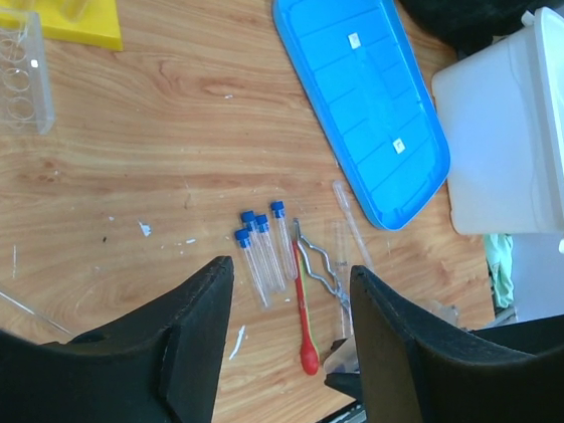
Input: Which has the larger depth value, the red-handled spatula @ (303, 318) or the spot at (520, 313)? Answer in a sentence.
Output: Of the pair the red-handled spatula @ (303, 318) and the spot at (520, 313), the one farther out is the spot at (520, 313).
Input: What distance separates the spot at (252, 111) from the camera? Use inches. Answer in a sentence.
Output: Along the camera's viewing axis, the spot at (252, 111) is 16.4in out.
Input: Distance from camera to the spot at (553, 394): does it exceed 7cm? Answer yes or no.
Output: no
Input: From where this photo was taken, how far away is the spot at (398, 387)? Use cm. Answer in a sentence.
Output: Measured from the camera, the spot at (398, 387) is 7.7cm away.
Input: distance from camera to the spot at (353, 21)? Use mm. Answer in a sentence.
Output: The spot at (353, 21) sits 530mm from the camera.
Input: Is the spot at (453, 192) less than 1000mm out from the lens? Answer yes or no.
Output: yes
